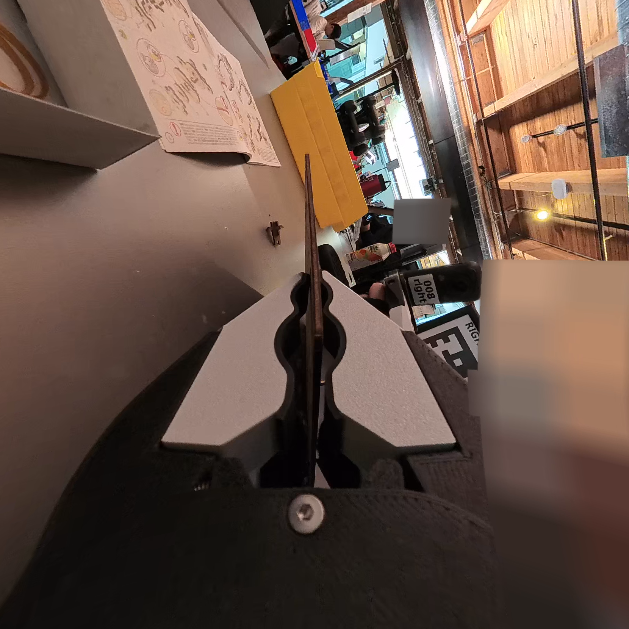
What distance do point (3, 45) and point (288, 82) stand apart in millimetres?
550

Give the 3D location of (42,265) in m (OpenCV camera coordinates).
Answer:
(-0.087, -0.016, 0.097)

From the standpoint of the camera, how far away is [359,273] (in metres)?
2.07

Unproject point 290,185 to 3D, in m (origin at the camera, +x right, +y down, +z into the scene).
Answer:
(-0.038, -0.215, 0.490)

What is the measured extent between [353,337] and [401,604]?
6.0cm

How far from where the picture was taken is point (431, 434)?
0.07 metres

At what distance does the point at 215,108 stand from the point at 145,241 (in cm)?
15.8

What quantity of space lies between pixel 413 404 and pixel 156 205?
0.16m

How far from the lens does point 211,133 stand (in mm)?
223

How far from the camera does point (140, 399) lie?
0.249 feet

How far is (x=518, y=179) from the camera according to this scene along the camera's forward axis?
15.731ft

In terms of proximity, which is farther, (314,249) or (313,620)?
(314,249)

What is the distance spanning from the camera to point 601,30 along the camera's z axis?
283.1 cm

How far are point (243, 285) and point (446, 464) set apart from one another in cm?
18.9

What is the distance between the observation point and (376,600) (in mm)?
43

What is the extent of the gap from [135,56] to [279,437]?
0.23 meters

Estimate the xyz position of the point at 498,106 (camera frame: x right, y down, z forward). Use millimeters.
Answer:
(2790, -3175, 4462)

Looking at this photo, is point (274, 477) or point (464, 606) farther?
point (274, 477)

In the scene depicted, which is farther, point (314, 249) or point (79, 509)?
point (314, 249)

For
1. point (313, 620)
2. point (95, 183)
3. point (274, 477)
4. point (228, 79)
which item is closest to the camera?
point (313, 620)

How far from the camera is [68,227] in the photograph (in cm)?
10.9

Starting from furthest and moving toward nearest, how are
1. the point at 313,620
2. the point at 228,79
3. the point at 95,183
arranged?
the point at 228,79
the point at 95,183
the point at 313,620

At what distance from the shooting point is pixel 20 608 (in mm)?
46
